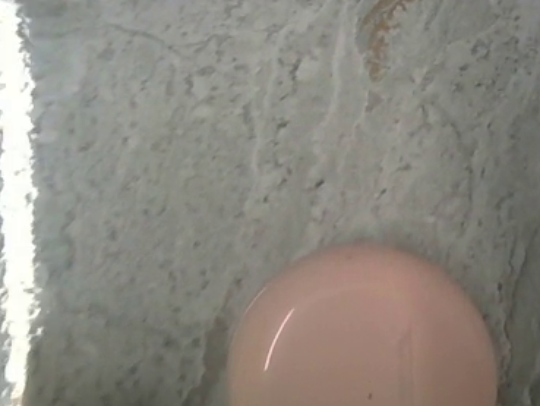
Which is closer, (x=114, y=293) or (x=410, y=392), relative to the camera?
(x=410, y=392)

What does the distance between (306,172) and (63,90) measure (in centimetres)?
5.0

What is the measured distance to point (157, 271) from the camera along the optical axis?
0.116 m

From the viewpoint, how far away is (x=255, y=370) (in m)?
0.098

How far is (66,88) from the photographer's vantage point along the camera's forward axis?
0.117 metres

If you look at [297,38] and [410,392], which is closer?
[410,392]

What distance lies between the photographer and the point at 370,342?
95 millimetres

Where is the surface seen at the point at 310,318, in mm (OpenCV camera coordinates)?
(7, 20, 97)

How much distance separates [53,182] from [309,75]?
0.054 meters

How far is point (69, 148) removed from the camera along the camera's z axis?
0.116 metres

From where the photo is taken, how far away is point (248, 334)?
10.2cm

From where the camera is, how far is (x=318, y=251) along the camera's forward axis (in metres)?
0.115

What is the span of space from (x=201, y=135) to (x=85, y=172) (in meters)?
0.023

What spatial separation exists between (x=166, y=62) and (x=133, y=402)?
0.220ft

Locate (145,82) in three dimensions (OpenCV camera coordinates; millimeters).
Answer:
(-24, -24, 117)

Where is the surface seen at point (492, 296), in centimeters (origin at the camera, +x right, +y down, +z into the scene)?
(4.7, 2.0, 11.5)

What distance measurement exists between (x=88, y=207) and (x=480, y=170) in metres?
0.079

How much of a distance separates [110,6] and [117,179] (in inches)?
1.33

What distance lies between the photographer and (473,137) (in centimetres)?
11.6

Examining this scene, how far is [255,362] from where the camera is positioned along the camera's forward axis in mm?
98
